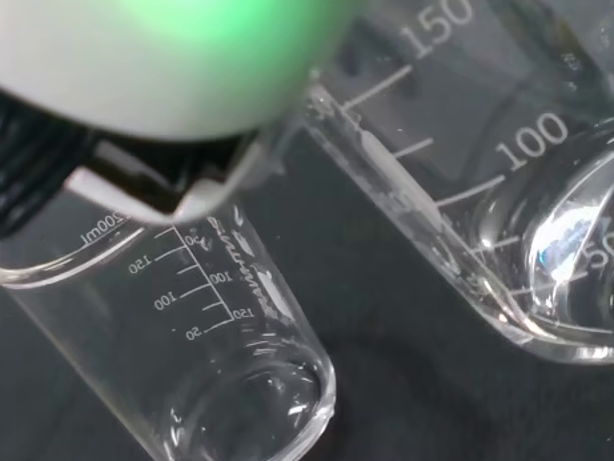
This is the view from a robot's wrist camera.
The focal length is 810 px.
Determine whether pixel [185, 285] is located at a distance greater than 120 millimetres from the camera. yes
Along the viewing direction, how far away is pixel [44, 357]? Seen from the camera, pixel [44, 357] lies at a depth of 342 millimetres.
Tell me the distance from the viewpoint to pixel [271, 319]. The z-distance from the camera to pixel [271, 319] is 267 millimetres.
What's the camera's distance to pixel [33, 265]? Looking through the camera, pixel [33, 265] is about 198 millimetres away.
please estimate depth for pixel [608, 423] Seen from the camera, pixel [608, 423] lies at a depth of 204 millimetres.
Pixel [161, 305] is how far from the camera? The camera sees pixel [161, 305] at a depth of 261 millimetres.
